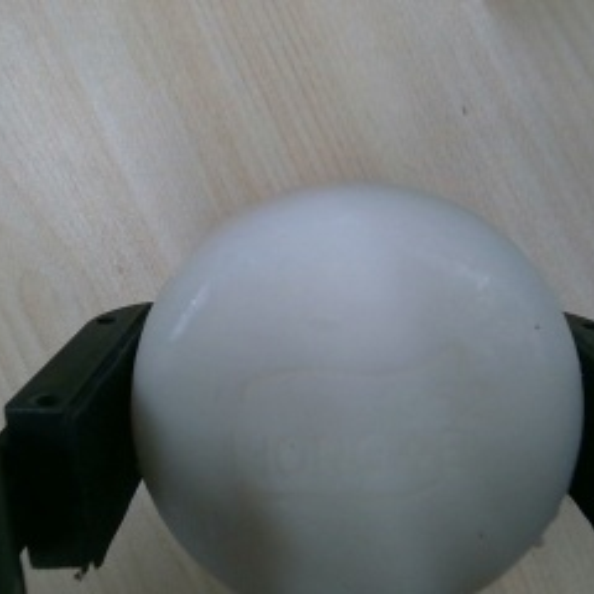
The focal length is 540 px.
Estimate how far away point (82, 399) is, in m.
0.068
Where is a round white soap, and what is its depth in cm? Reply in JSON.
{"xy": [357, 387], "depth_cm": 6.6}
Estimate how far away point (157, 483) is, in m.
0.075
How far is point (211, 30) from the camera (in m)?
0.132
